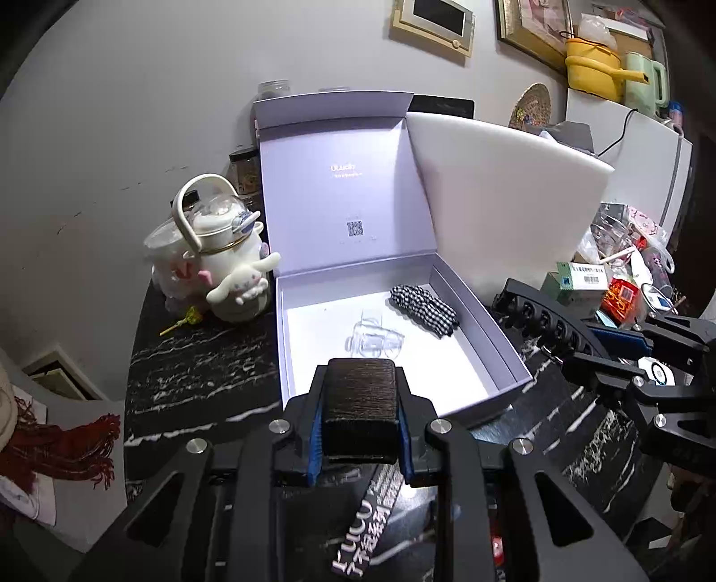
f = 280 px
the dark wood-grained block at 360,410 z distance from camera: 8.7 cm.
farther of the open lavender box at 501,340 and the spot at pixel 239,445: The open lavender box at 501,340.
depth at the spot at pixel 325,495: 19.6 cm.
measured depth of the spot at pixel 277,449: 7.1 cm.
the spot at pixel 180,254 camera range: 29.6 cm.
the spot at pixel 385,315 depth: 35.7 cm.
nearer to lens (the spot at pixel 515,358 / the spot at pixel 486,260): The spot at pixel 515,358.
